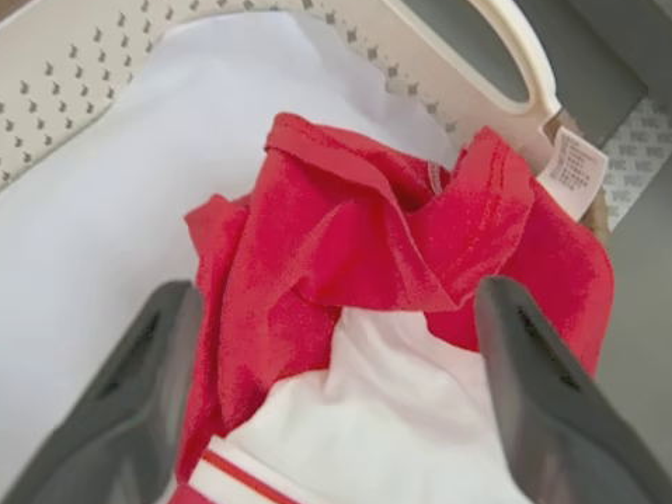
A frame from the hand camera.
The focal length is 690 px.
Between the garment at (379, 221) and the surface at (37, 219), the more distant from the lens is the surface at (37, 219).
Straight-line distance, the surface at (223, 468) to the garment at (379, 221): 9.2 centimetres.
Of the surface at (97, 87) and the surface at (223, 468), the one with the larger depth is the surface at (97, 87).
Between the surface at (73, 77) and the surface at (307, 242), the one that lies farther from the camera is the surface at (73, 77).
